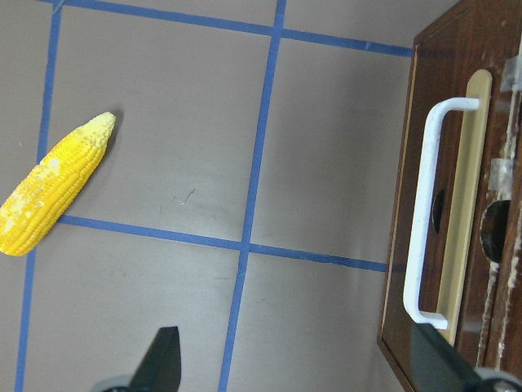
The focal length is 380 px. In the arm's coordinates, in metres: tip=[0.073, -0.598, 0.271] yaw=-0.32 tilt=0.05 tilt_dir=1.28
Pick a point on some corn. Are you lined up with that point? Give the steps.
Corn: at (47, 191)
Spot straight below the gripper: (276, 232)
Offset right in the image ≈ -0.233 m
Offset up in the image ≈ 0.054 m
Image right, in the arm's axes = (cos(yaw), sin(yaw)) = (cos(-0.32), sin(-0.32)) = (0.949, -0.315)
Image up, in the arm's axes = (-sin(yaw), cos(yaw)) = (0.315, 0.949)
Move = offset right * image right + offset up * image up = -0.233 * (0.949, -0.315) + 0.054 * (0.315, 0.949) = (-0.204, 0.125) m
Goal = tip + move = (0.073, -0.598) + (-0.204, 0.125) = (-0.131, -0.473) m
Length of the move = sqrt((-0.204)^2 + 0.125^2) = 0.239 m
Lined up (within 0.02 m)? 0.239 >= 0.02, so no
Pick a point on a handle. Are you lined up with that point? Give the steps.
Handle: at (410, 300)
Spot straight below the gripper: (276, 232)
Offset right in the image ≈ 0.095 m
Offset up in the image ≈ -0.026 m
Image right, in the arm's axes = (cos(yaw), sin(yaw)) = (cos(-0.32), sin(-0.32)) = (0.949, -0.315)
Image up, in the arm's axes = (-sin(yaw), cos(yaw)) = (0.315, 0.949)
Move = offset right * image right + offset up * image up = 0.095 * (0.949, -0.315) + (-0.026) * (0.315, 0.949) = (0.082, -0.055) m
Goal = tip + move = (0.073, -0.598) + (0.082, -0.055) = (0.155, -0.653) m
Length of the move = sqrt(0.082^2 + (-0.055)^2) = 0.099 m
Lined up (within 0.02 m)? 0.099 >= 0.02, so no
